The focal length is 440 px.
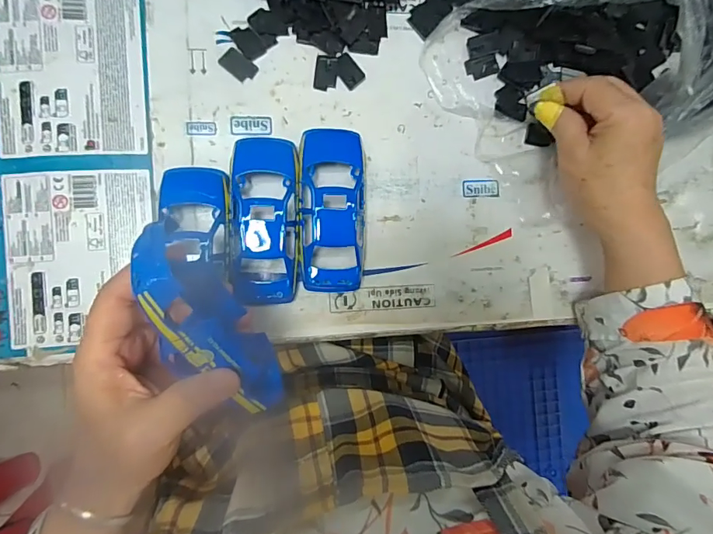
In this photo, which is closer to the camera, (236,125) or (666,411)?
(666,411)

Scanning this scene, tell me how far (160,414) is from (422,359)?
0.292m

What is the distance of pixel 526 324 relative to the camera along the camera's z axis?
0.389m

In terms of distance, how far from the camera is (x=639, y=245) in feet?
0.988

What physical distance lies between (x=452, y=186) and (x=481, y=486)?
9.68 inches

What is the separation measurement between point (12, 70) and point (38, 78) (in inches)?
0.79

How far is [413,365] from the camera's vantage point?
44.9 cm

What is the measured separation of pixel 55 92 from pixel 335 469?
34.4cm

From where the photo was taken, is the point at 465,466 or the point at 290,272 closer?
the point at 465,466

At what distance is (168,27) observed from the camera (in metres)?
0.352

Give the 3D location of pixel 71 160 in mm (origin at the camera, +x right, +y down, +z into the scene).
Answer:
(-221, -83, 341)

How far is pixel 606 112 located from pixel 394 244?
0.593ft

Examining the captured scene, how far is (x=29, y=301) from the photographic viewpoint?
13.31 inches

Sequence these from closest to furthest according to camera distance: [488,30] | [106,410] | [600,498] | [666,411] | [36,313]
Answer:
1. [106,410]
2. [600,498]
3. [666,411]
4. [36,313]
5. [488,30]

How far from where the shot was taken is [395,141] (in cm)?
37.6

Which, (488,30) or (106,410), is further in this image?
(488,30)

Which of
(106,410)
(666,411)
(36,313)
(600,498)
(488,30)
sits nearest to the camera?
(106,410)

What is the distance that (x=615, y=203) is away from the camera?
1.000 feet

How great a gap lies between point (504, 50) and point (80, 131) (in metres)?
0.354

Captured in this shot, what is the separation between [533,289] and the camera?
1.279 ft

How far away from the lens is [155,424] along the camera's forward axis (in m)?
0.215

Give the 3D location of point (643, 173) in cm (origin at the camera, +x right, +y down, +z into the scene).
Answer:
(19.8, -6.4, 30.2)

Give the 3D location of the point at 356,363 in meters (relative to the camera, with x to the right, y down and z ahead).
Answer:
(0.000, 0.095, 0.432)
